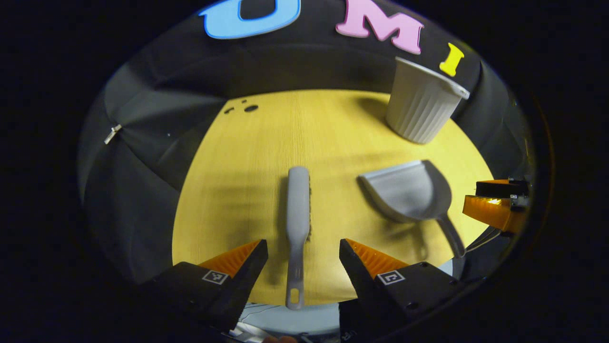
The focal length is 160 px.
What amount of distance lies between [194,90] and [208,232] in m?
0.552

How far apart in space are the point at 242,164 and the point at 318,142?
18.8cm

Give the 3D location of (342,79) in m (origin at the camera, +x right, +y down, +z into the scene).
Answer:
(0.147, -0.408, 0.460)

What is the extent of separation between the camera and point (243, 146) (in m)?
0.364

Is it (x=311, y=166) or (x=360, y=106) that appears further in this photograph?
(x=360, y=106)

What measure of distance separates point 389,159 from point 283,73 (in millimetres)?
469

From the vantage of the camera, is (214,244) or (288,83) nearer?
(214,244)

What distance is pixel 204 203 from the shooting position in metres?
0.278

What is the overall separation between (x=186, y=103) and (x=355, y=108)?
0.617 m

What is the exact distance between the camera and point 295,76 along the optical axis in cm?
44.5

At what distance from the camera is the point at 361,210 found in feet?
0.854

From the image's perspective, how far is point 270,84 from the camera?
467 mm

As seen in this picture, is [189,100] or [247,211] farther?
[189,100]

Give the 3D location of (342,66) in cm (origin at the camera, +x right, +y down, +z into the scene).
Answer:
(13.7, -42.7, 39.4)

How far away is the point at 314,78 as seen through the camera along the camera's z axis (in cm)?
45.6

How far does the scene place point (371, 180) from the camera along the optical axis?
29.5cm

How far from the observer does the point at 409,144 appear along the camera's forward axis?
35.3cm

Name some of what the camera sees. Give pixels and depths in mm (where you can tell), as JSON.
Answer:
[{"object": "yellow wooden desktop", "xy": [266, 157], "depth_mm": 338}, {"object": "dustpan", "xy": [411, 193], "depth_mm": 270}, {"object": "small broom", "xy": [298, 224]}]
